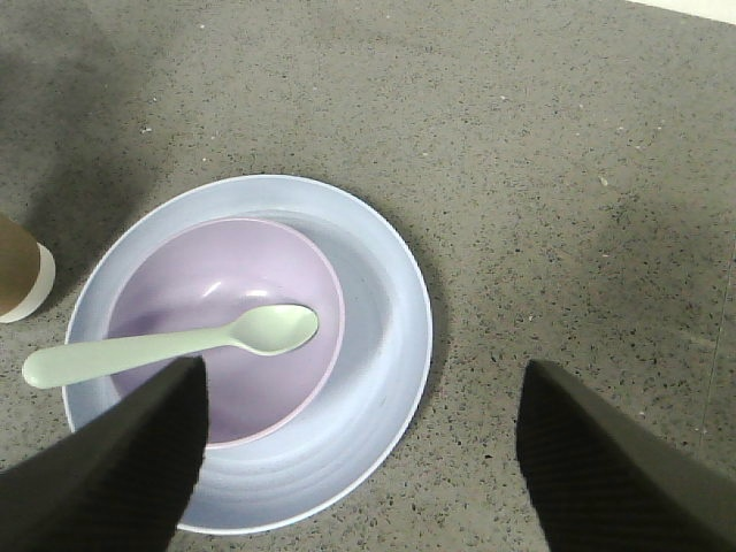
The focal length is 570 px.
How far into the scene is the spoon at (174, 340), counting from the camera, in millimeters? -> 319
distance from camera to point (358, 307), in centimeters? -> 37.2
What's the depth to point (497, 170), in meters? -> 0.425
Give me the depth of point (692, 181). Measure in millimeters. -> 412
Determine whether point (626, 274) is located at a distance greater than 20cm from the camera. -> yep
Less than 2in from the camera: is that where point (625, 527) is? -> nope
